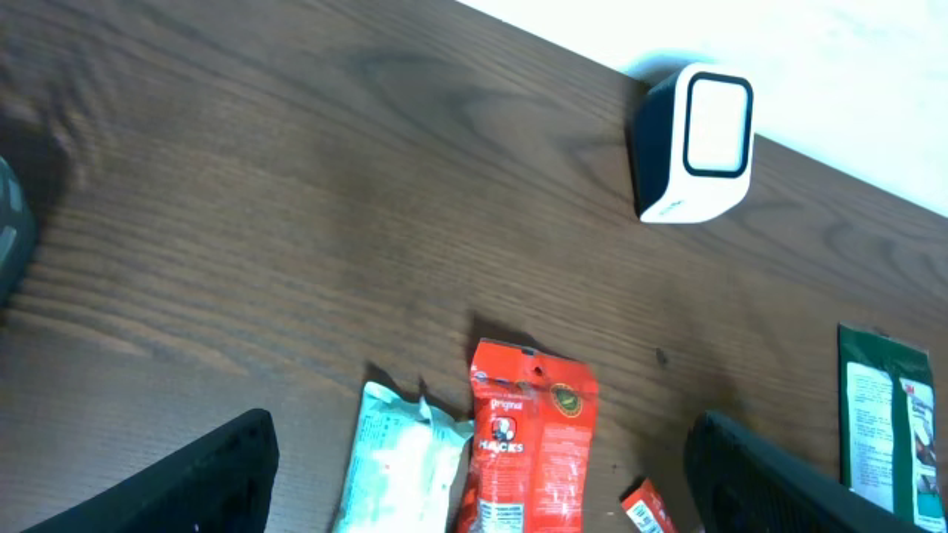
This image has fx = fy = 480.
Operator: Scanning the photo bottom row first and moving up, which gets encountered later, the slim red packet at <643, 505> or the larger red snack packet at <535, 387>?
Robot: the larger red snack packet
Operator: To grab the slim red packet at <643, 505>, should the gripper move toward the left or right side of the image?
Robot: right
